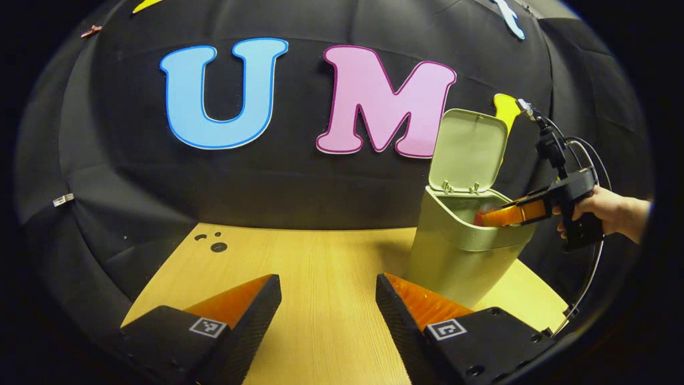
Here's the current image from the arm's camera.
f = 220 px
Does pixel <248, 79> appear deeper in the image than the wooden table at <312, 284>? No.
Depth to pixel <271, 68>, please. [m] Approximately 0.362 m.
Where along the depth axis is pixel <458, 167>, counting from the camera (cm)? I'd estimate 42.5 cm.
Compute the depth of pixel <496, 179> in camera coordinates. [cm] Depth: 64.9 cm.
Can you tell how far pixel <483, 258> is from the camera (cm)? Depth: 27.2 cm.
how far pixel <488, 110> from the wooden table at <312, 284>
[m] Straight line: 0.733 m.
